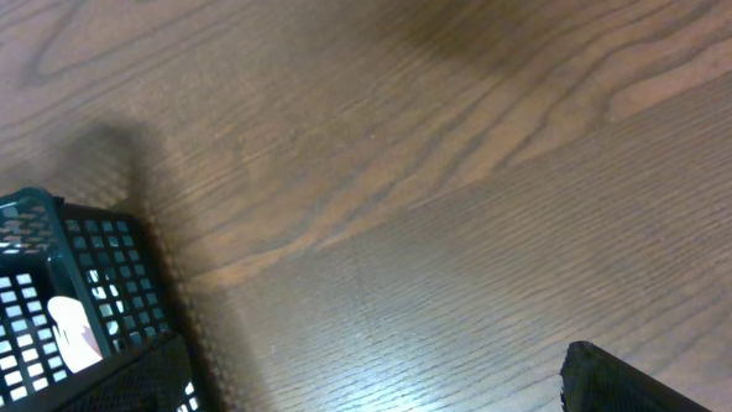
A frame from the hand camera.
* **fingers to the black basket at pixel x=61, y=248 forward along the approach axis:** 0.146 m
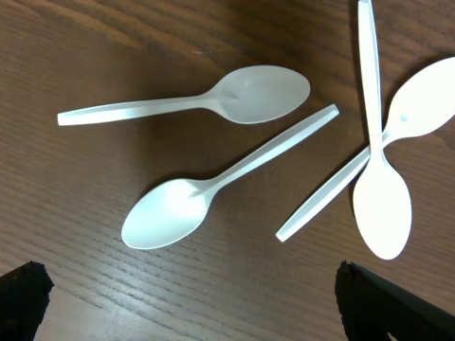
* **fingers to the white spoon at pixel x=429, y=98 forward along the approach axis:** 0.133 m
